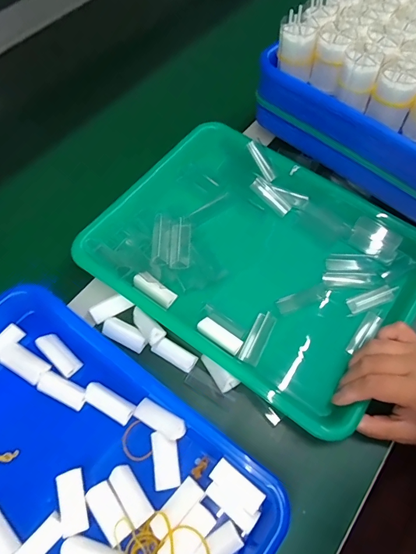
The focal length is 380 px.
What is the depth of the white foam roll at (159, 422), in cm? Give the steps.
Endpoints: (136, 406), (184, 434)
True span ≈ 4.8 cm
Span in the image = √((184 - 136)² + (434 - 406)²) = 56 px
Depth = focal length · true span / span in the image = 380 · 4.8 / 56 = 32.6 cm
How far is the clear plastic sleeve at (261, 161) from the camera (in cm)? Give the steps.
Endpoints: (250, 140), (273, 181)
True span ≈ 5.7 cm
Span in the image = √((273 - 250)² + (181 - 140)²) = 47 px
Depth = focal length · true span / span in the image = 380 · 5.7 / 47 = 46.1 cm
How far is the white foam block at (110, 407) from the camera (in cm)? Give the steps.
Endpoints: (85, 388), (131, 417)
True span ≈ 4.8 cm
Span in the image = √((131 - 85)² + (417 - 388)²) = 54 px
Depth = focal length · true span / span in the image = 380 · 4.8 / 54 = 33.8 cm
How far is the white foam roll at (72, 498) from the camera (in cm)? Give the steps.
Endpoints: (67, 471), (75, 535)
True span ≈ 5.2 cm
Span in the image = √((75 - 67)² + (535 - 471)²) = 64 px
Depth = focal length · true span / span in the image = 380 · 5.2 / 64 = 30.9 cm
